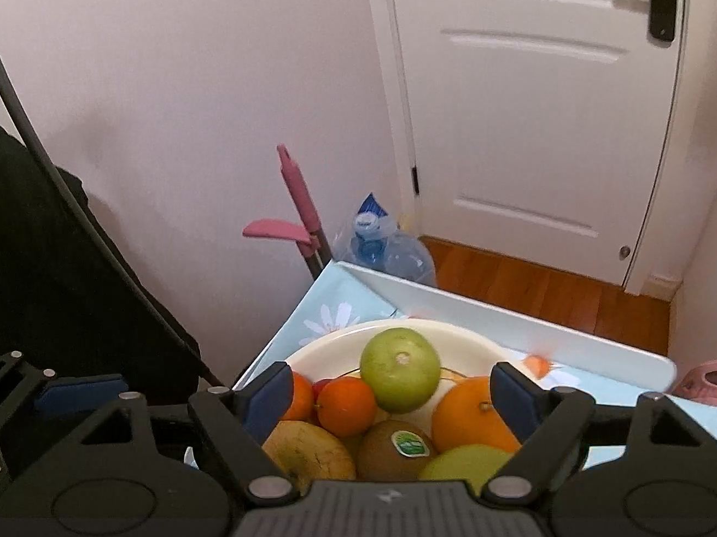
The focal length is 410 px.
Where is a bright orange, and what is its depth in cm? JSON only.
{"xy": [463, 418], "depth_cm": 21.0}
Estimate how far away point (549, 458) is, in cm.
6.4
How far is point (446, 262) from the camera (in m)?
1.46
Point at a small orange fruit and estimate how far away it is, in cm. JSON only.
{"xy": [344, 403], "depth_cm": 22.2}
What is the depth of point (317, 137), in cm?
97.9
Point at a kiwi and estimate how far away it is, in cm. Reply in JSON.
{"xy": [396, 450], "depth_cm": 20.4}
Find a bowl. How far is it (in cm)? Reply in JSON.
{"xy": [466, 354], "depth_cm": 27.0}
